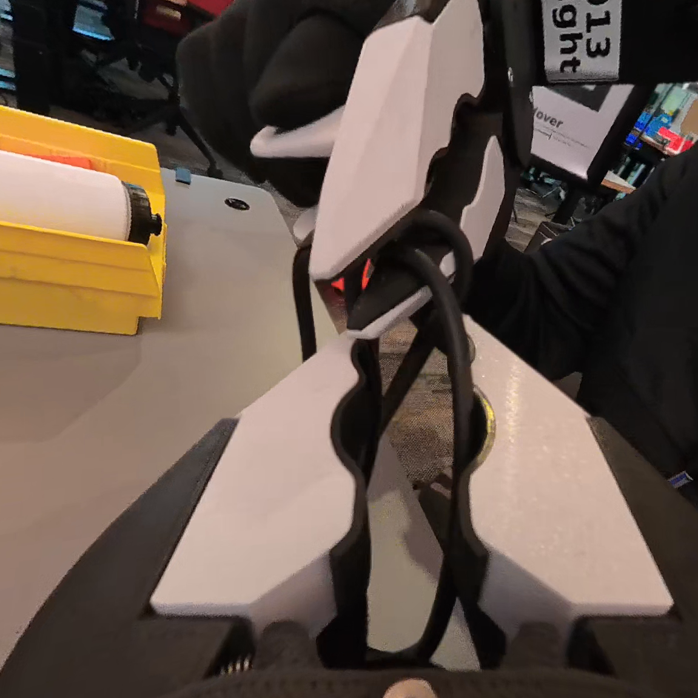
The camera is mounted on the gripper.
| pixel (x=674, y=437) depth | 0.317 metres |
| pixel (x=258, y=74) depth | 0.160 metres |
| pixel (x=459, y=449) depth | 0.097 metres |
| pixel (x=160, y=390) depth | 0.438 metres |
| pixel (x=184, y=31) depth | 2.130 metres |
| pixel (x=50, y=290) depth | 0.428 metres |
